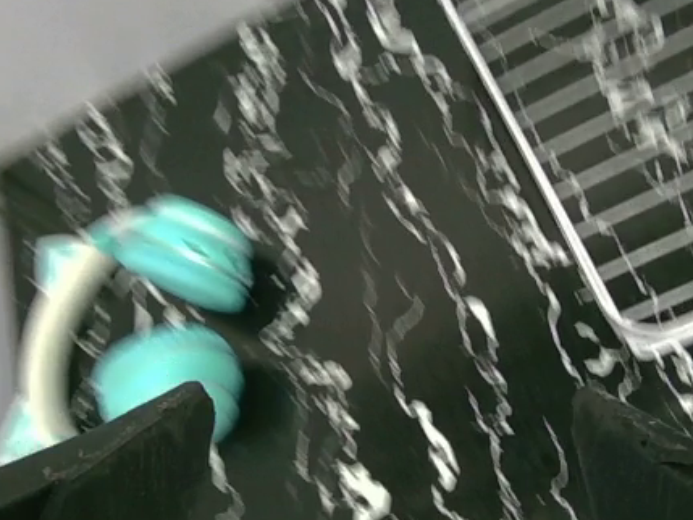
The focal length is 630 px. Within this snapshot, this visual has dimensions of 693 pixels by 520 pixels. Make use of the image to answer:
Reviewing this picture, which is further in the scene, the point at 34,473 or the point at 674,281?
the point at 674,281

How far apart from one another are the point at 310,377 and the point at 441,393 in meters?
0.090

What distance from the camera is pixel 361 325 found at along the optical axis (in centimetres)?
41.5

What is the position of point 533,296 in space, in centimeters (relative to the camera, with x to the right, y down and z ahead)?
(11.6, 2.2, 38.0)

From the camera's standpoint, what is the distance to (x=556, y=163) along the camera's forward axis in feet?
1.347

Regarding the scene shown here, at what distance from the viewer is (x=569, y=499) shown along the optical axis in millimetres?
326

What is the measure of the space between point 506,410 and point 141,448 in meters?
0.287

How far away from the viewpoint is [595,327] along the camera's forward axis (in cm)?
35.8

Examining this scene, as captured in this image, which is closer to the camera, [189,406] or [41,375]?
[189,406]

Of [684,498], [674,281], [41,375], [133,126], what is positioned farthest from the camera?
[133,126]

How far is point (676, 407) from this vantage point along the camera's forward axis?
1.064 feet

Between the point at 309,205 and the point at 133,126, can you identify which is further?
the point at 133,126

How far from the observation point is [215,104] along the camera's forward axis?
54.6 cm

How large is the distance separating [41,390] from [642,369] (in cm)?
40.3

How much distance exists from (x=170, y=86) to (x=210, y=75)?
40 millimetres

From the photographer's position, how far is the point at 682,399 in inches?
12.79

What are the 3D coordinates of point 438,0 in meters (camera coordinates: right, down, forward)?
(0.073, -0.201, 0.503)

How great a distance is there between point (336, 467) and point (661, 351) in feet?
0.671

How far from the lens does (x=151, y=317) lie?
48.2cm

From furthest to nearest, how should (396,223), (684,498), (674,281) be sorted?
1. (396,223)
2. (674,281)
3. (684,498)

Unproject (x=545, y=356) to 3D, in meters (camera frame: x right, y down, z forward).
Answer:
(0.118, 0.057, 0.363)

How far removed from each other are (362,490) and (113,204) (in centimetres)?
32.3

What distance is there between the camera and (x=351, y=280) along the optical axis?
1.416 feet
